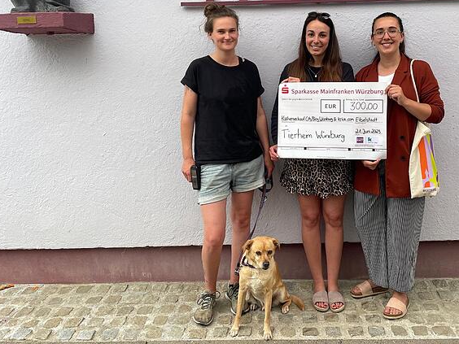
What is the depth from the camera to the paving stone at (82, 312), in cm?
375.4
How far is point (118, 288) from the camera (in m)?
4.137
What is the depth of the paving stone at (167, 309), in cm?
377.0
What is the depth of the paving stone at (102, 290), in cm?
410.9
